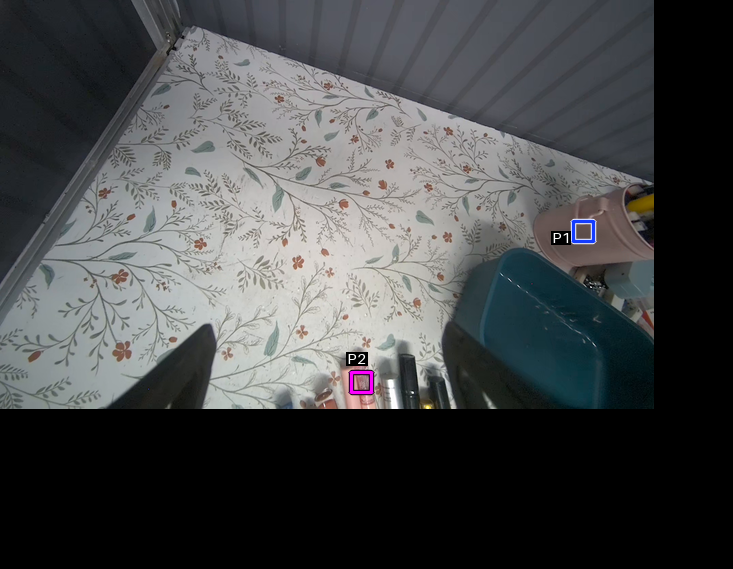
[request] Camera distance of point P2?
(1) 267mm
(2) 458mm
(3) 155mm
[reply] (1)
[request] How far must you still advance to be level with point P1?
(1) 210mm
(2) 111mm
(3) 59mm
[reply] (1)
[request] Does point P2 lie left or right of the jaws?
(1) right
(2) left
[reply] (1)
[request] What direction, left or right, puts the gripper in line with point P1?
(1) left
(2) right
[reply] (2)
